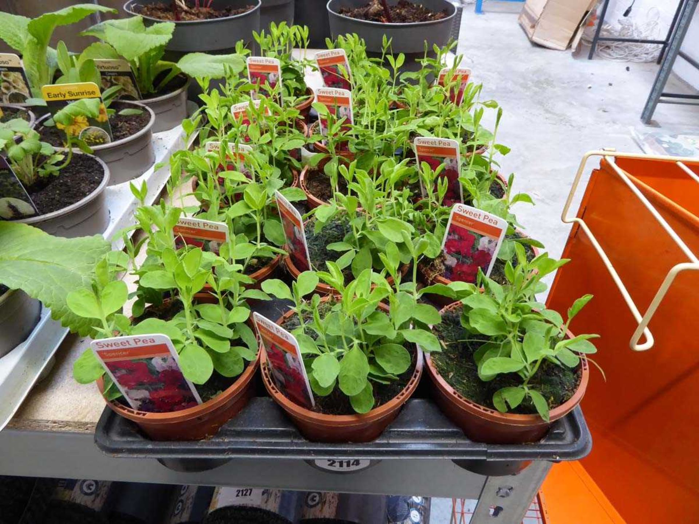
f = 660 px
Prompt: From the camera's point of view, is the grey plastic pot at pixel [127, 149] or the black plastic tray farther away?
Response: grey plastic pot

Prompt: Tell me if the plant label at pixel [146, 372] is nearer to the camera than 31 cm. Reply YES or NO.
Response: NO

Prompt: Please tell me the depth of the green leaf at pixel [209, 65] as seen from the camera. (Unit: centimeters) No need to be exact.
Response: 76

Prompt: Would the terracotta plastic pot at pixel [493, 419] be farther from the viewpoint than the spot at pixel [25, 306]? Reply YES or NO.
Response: NO

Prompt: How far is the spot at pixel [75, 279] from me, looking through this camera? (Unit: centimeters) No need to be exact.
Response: 48

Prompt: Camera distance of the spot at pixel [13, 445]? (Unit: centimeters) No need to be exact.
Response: 51

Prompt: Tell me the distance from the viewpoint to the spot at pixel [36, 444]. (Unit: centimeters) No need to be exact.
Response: 51

